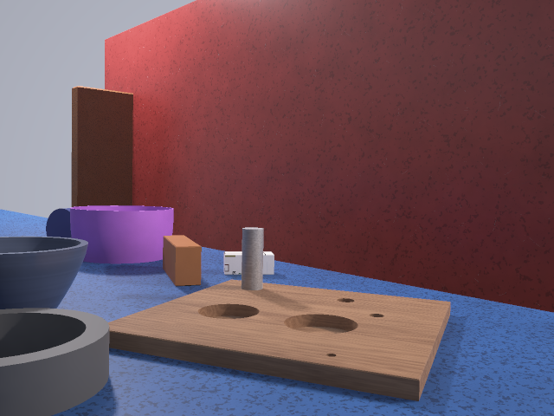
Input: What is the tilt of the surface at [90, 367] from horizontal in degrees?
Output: 90°
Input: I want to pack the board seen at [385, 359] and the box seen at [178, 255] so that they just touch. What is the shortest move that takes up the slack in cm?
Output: 3 centimetres
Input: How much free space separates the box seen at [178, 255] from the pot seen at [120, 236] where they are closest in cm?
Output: 4 centimetres
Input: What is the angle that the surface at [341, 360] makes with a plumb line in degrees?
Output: 90°
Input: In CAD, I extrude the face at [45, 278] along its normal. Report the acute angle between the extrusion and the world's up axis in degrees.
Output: 66°
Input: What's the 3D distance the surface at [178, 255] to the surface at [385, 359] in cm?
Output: 26 centimetres
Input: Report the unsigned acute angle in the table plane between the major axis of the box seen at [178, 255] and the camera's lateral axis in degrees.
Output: 71°
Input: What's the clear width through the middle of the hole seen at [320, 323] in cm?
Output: 5 centimetres
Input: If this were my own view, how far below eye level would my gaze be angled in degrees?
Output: 3°
